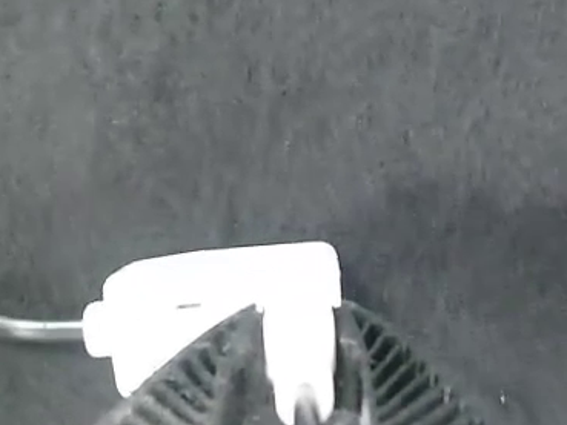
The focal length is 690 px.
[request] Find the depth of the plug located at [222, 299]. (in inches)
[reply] 5.3
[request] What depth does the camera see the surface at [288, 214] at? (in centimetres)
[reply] 15.7
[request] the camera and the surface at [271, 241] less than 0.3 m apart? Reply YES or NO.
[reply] YES
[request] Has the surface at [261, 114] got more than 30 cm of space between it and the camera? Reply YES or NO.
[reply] NO
